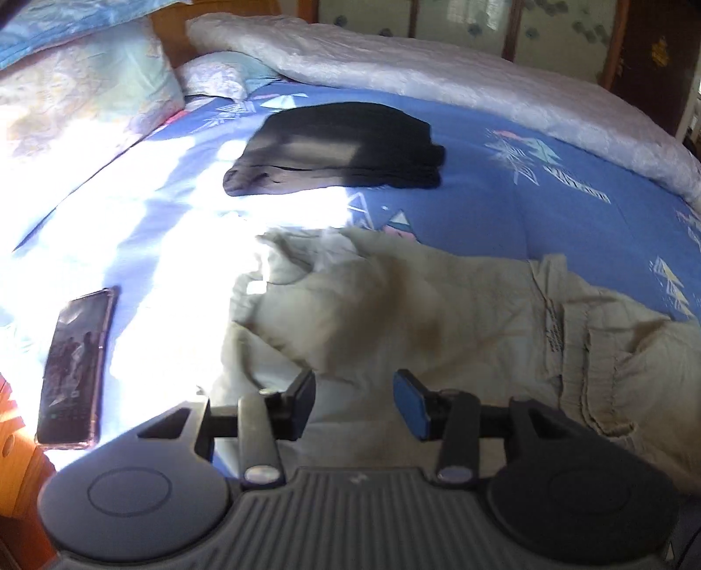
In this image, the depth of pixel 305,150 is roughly 41.6cm.
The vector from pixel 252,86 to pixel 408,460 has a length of 96.4cm.
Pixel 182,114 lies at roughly 63.9cm from the camera.
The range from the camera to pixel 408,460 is 19.6cm.
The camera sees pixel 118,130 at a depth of 47.1cm.
